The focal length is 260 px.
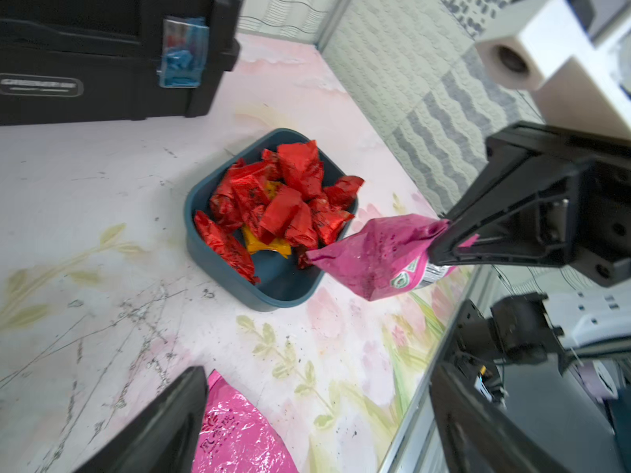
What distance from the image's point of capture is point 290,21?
670 millimetres

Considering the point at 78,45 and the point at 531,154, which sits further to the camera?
the point at 78,45

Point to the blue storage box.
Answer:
[212, 268]

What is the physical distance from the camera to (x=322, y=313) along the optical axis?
1.205 feet

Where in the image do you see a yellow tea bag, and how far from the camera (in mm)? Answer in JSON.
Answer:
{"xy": [260, 246], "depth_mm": 326}

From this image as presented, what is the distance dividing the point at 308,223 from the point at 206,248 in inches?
4.96

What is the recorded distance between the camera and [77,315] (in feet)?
0.771

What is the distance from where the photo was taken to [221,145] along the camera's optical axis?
403mm

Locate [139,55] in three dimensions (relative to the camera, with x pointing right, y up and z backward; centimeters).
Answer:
(-17.6, 17.0, -26.3)

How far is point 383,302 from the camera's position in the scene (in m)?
0.438

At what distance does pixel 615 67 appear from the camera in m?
0.115

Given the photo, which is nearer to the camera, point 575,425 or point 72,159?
point 72,159

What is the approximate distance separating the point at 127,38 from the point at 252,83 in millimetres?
286

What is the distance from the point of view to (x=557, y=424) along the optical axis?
1.744 feet

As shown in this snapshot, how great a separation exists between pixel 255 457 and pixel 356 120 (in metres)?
0.653

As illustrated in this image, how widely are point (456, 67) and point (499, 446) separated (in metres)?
0.736

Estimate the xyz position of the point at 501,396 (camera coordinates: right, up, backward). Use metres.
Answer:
(0.332, -0.266, -0.472)

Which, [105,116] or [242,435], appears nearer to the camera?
[242,435]

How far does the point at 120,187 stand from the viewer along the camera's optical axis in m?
0.300
